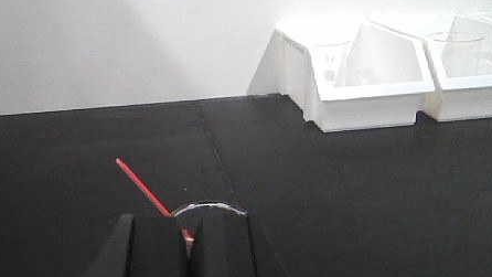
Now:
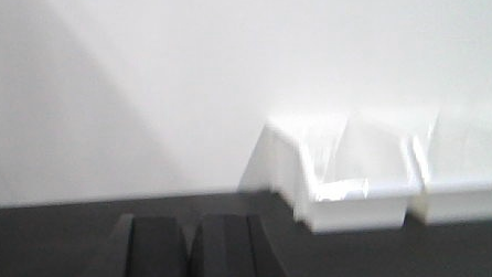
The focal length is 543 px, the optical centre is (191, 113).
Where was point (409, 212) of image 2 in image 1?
[422, 108]
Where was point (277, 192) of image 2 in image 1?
[287, 94]
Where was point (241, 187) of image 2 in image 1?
[249, 91]
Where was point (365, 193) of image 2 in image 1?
[377, 95]
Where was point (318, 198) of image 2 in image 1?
[328, 99]
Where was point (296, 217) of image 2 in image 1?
[305, 118]
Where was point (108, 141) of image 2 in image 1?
[114, 49]
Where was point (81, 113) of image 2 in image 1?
[84, 19]
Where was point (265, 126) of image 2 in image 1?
[274, 31]
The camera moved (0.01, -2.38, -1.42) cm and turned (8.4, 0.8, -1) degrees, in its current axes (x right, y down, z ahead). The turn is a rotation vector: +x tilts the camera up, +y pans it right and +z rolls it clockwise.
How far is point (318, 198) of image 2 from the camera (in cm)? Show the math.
Same point in image 1: (328, 99)
Lens distortion: small
Without the rotation = (328, 99) rotated by (-8.4, -0.8, 1) degrees = (320, 181)
Parallax in y = 181 − 198 = -17 px
Pixels from centre = 181 − 113 = 68 px
Depth = (focal length × move down − pixels from centre × move ahead) / parallax = (543 × (-2.38) − 68 × (-1.42)) / (-17) = (-1292.34 − (-96.56)) / (-17) = -1195.78 / (-17) = 70.3 cm
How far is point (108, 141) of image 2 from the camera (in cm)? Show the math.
Same point in image 1: (114, 49)
Lens distortion: small
Without the rotation = (114, 49) rotated by (-8.4, -0.8, 1) degrees = (107, 127)
Parallax in y = 127 − 141 = -14 px
Pixels from centre = 127 − 113 = 14 px
Depth = (focal length × move down − pixels from centre × move ahead) / parallax = (543 × (-2.38) − 14 × (-1.42)) / (-14) = (-1292.34 − (-19.88)) / (-14) = -1272.46 / (-14) = 90.9 cm
